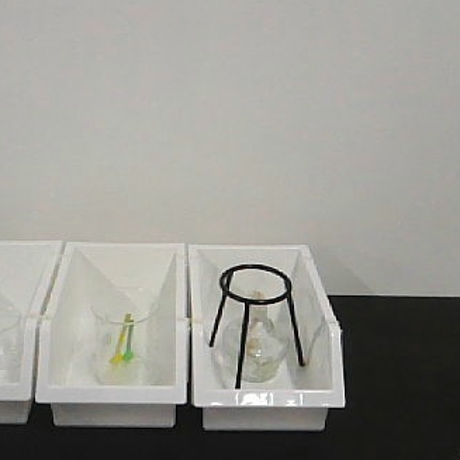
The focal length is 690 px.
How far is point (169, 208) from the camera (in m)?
0.942
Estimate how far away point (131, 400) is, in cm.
70.9
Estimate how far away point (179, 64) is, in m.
0.859
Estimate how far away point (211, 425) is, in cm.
74.2
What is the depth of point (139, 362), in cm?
83.9
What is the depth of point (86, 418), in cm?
74.2
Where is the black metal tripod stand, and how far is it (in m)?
(266, 266), 0.882 m
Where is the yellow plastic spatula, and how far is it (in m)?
(118, 356), 0.823 m
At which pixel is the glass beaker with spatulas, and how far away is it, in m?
(121, 352), 0.819 m
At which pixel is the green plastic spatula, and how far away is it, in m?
(128, 355), 0.830 m
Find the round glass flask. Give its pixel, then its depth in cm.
(266, 325), 80.8 cm
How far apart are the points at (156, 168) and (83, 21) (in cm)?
20.8
